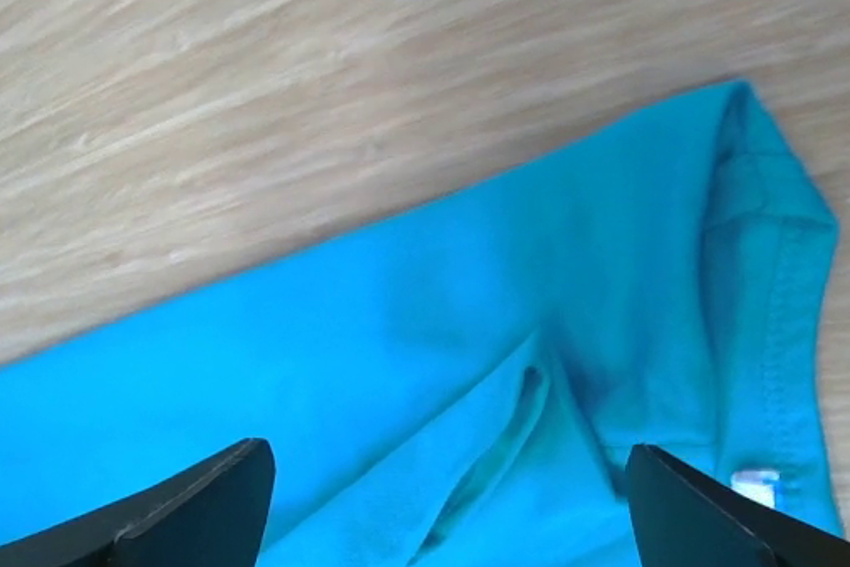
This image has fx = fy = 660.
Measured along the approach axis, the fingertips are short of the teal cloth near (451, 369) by 0.058 m.
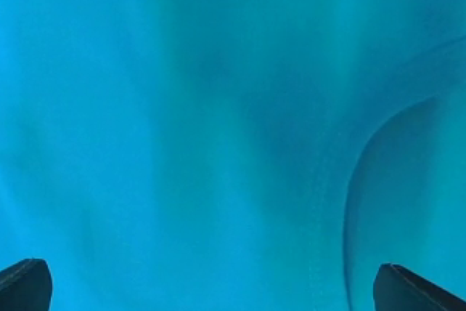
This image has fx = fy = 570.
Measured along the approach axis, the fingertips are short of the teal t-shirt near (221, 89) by 0.078 m.
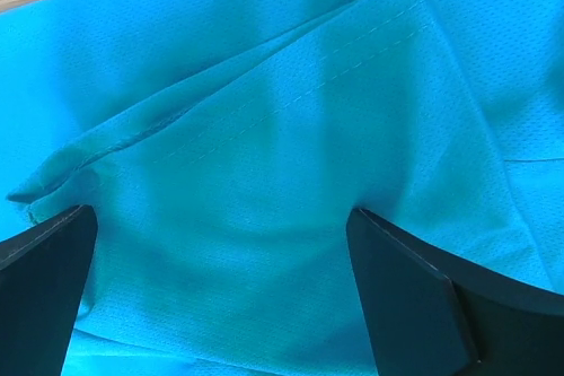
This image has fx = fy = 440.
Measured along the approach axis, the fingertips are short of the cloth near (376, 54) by 0.032 m.
